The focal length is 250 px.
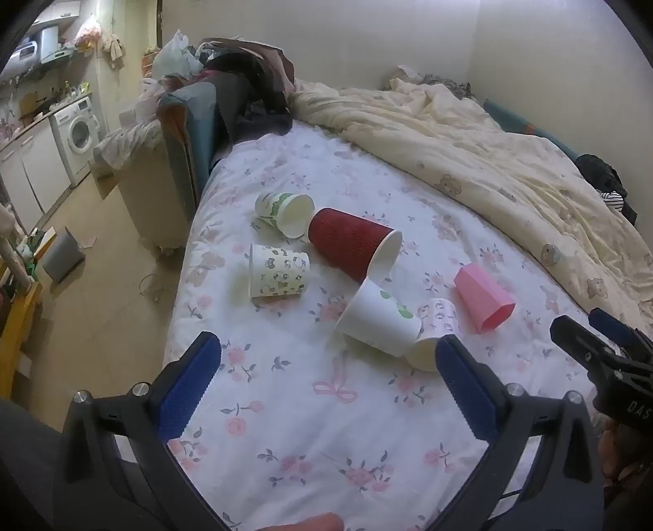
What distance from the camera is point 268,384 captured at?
235mm

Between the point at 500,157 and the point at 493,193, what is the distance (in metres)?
0.375

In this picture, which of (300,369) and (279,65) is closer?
(300,369)

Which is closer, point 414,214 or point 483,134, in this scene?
point 414,214

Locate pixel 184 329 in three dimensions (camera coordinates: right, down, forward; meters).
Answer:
(-0.164, 0.075, 0.255)

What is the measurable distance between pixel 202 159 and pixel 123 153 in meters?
0.341

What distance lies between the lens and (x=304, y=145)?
63.3cm

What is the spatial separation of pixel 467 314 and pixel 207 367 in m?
0.349

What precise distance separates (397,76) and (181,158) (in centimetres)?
141.4

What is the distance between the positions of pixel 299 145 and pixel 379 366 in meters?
0.591

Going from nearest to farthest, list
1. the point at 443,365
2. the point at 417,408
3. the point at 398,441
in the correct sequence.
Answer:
the point at 443,365 → the point at 398,441 → the point at 417,408

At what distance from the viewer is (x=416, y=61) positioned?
1.148 meters

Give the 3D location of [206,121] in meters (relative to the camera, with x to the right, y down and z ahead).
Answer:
(-0.254, -0.303, 0.429)

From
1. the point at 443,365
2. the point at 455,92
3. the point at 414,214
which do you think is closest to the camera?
the point at 443,365

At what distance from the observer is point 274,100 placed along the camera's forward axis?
90.8 cm

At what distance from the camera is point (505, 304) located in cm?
26.9

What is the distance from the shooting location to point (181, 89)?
34.8 cm

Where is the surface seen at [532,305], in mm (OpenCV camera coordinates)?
(362, 71, 332)

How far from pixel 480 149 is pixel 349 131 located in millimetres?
464

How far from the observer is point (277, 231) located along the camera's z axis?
39.8 cm

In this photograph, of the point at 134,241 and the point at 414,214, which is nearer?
the point at 414,214

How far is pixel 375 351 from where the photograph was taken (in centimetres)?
28.2

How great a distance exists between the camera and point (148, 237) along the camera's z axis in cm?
81.5
